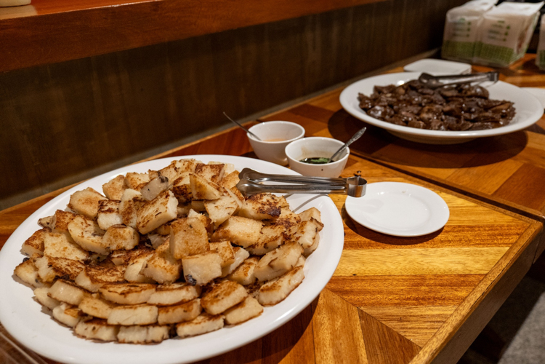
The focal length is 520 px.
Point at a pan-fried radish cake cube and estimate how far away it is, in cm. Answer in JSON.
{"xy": [128, 293], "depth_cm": 53.9}
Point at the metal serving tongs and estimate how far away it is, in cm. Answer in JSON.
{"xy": [299, 184], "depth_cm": 71.8}
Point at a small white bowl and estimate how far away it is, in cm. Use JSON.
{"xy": [316, 151], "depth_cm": 88.6}
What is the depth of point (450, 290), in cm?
65.2
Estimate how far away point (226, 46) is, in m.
1.062
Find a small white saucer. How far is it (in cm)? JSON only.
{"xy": [399, 209], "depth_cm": 78.2}
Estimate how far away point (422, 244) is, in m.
0.728
